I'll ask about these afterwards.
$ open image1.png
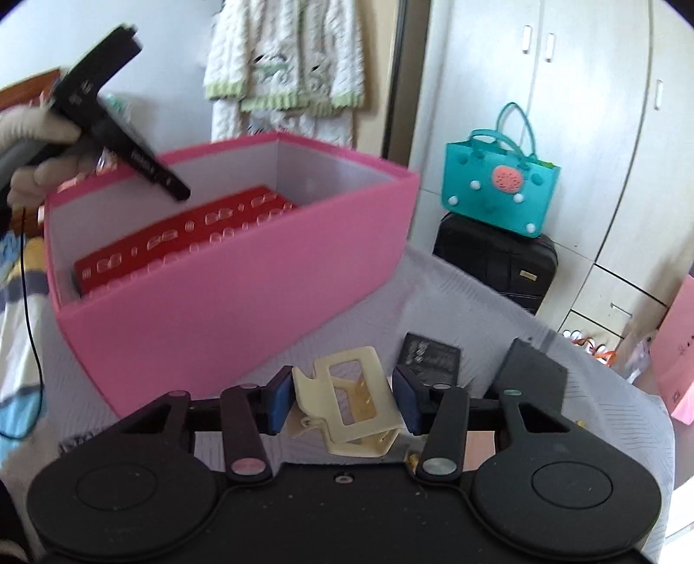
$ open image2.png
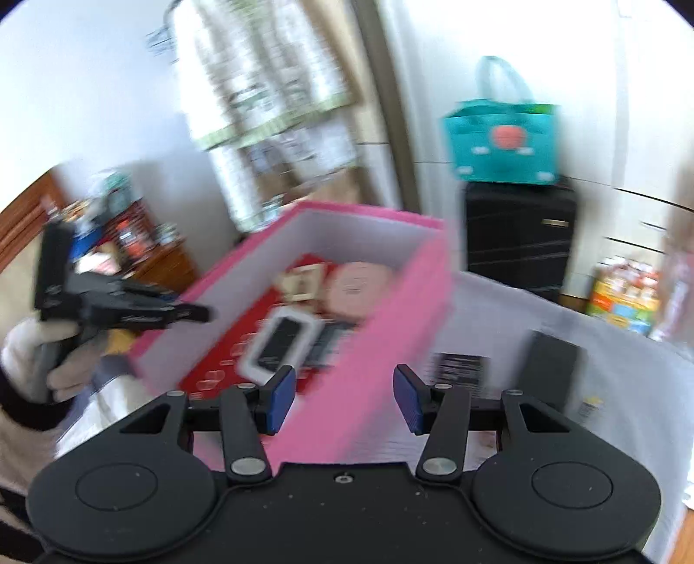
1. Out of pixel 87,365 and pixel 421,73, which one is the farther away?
Pixel 421,73 sits farther back.
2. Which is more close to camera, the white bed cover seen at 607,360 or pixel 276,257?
I'd say the white bed cover seen at 607,360.
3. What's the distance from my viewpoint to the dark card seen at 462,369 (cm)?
It's roughly 29.0 centimetres from the lens.
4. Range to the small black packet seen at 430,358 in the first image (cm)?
Approximately 23.2 centimetres.
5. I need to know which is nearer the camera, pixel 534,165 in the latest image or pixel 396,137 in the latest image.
The closer one is pixel 534,165 in the latest image.
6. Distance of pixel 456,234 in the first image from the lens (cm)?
Somewhere near 80.7 centimetres.
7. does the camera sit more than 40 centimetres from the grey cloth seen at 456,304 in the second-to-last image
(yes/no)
no
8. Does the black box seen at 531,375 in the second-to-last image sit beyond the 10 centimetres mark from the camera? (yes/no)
yes
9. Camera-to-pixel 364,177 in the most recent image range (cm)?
Its depth is about 135.0 centimetres.
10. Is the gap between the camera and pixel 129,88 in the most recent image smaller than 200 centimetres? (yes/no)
yes
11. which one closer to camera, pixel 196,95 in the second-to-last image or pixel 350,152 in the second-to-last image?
Pixel 350,152 in the second-to-last image is closer.
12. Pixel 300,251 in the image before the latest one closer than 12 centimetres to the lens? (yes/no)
no
